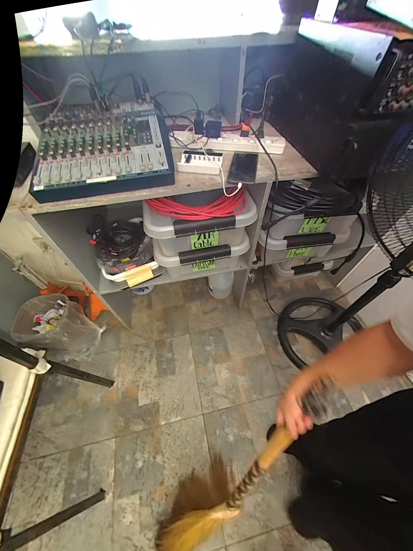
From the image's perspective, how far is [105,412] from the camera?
993mm

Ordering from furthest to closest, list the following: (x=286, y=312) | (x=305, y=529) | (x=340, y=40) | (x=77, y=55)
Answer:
(x=286, y=312), (x=305, y=529), (x=77, y=55), (x=340, y=40)

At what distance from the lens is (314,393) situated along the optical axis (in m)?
0.385

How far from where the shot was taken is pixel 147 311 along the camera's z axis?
4.213 ft

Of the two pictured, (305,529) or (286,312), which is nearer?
(305,529)

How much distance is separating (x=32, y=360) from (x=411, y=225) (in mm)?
1161

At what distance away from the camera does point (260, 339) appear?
3.925ft

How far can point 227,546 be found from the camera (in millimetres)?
743

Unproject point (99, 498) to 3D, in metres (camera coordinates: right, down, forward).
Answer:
(-0.428, 0.890, 0.808)

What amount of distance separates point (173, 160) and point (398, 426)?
83.7 cm

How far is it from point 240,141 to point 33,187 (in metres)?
0.614

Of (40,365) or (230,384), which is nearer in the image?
(40,365)

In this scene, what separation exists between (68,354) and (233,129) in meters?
1.368

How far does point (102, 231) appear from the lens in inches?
35.09

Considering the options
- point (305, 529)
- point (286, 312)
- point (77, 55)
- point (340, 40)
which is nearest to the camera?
point (340, 40)

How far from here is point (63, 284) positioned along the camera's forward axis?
124.7cm

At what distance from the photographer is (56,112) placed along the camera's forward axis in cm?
63.9

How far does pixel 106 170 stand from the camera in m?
0.529

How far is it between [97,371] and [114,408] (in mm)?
215

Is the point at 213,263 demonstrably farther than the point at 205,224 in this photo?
Yes

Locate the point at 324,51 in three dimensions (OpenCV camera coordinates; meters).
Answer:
(0.304, -0.580, 0.523)

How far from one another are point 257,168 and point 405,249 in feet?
1.717

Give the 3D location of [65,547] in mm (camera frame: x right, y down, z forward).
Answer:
(-527, 1018, 757)
